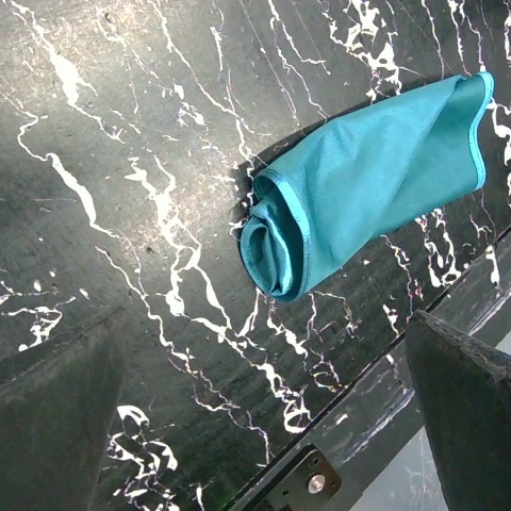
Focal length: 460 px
Fingertips to the cloth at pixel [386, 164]: how far?
(A) 10 in
(B) 21 in
(A) 10 in
